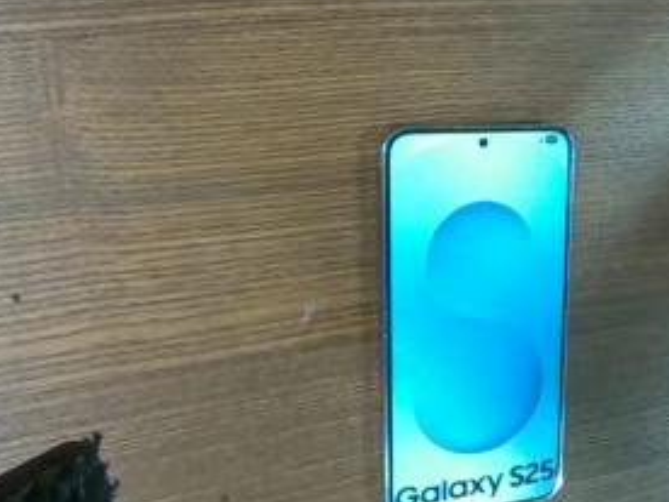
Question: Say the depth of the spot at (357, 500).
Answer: 29.4 cm

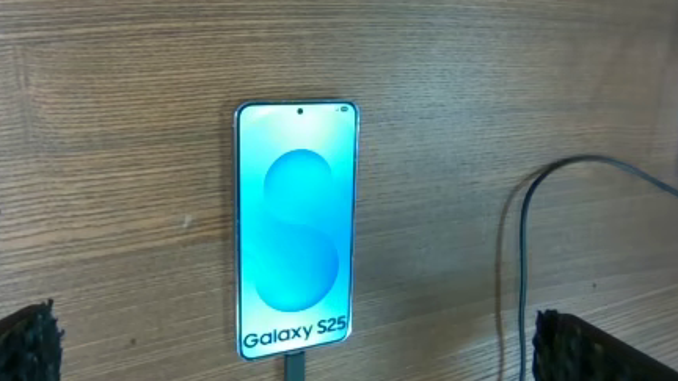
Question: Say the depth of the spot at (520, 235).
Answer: 38.0 cm

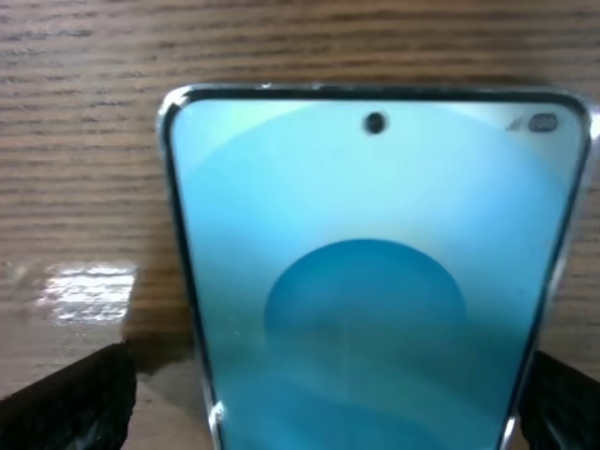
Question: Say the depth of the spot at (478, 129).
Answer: 6.8 cm

